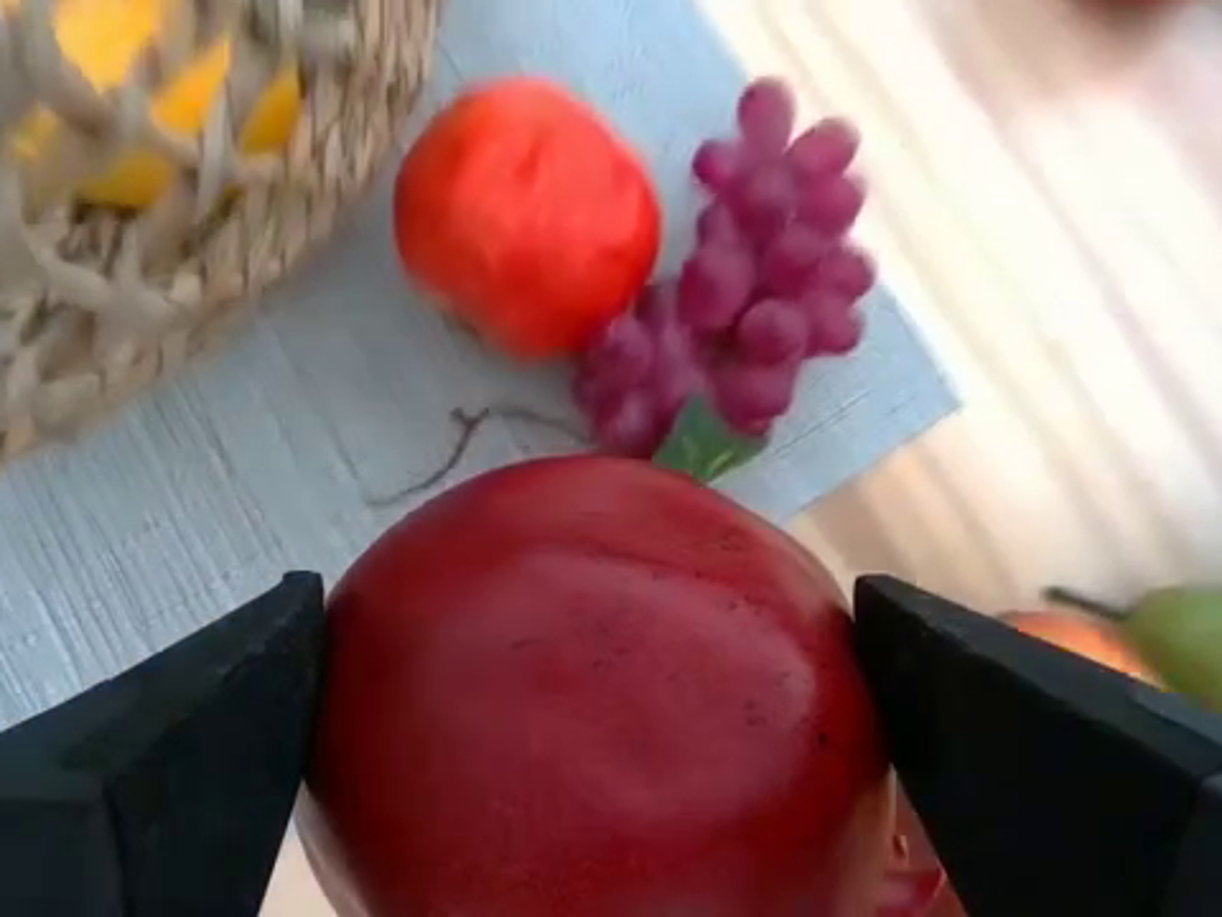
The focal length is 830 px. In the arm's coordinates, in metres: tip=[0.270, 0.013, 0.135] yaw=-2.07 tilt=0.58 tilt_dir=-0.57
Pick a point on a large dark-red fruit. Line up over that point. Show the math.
Large dark-red fruit: pixel (591, 689)
Where the gripper would land: (602, 604)
Error right in the picture ≈ -0.004 m
Error up in the picture ≈ -0.009 m
Picture right, in the arm's axes = (cos(yaw), sin(yaw)) = (cos(-2.07), sin(-2.07)) = (-0.479, -0.878)
Picture up, in the arm's axes = (-sin(yaw), cos(yaw)) = (0.878, -0.479)
Move = error right * picture right + error up * picture up = -0.004 * (-0.479, -0.878) + (-0.009) * (0.878, -0.479) = (-0.006, 0.008) m
New position = tip + move = (0.270, 0.013) + (-0.006, 0.008) = (0.264, 0.021) m
Distance to move = sqrt((-0.006)^2 + 0.008^2) = 0.010 m
Already lined up (within 0.02 m)? 0.010 < 0.02, so yes
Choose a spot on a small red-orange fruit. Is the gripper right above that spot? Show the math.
Small red-orange fruit: pixel (528, 210)
Where the gripper would land: (602, 604)
Error right in the picture ≈ -0.007 m
Error up in the picture ≈ 0.100 m
Picture right, in the arm's axes = (cos(yaw), sin(yaw)) = (cos(-2.07), sin(-2.07)) = (-0.479, -0.878)
Picture up, in the arm's axes = (-sin(yaw), cos(yaw)) = (0.878, -0.479)
Move = error right * picture right + error up * picture up = -0.007 * (-0.479, -0.878) + 0.100 * (0.878, -0.479) = (0.091, -0.042) m
New position = tip + move = (0.270, 0.013) + (0.091, -0.042) = (0.361, -0.029) m
Distance to move = sqrt(0.091^2 + (-0.042)^2) = 0.100 m
Lined up (within 0.02 m)? 0.100 >= 0.02, so no
